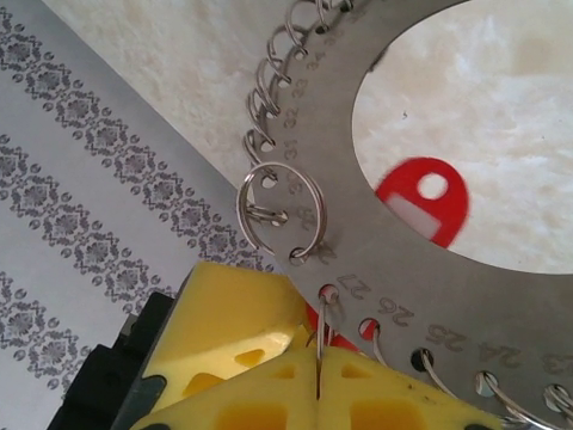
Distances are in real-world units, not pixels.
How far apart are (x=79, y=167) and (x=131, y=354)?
62.5 cm

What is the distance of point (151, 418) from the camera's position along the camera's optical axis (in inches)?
2.69

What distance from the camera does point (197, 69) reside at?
0.491m

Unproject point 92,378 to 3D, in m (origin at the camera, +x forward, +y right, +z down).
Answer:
(0.161, -0.064, 0.054)

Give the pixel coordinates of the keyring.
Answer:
[507, 308]

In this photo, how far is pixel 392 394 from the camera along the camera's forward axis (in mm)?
71

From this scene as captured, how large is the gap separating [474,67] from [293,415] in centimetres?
22.6

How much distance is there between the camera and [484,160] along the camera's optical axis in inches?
11.36

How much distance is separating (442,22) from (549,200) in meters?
0.128

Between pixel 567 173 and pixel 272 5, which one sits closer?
pixel 567 173

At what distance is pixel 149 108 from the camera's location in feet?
2.514

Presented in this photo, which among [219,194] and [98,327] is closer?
[98,327]

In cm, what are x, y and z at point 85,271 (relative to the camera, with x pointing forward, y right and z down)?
(70.8, -29.3, 8.2)

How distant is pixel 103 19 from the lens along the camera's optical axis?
1.871 feet

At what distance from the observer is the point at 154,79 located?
0.602 meters

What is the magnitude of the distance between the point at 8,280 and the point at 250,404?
719 mm

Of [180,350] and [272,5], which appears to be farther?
[272,5]

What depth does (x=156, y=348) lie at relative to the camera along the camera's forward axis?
0.404ft
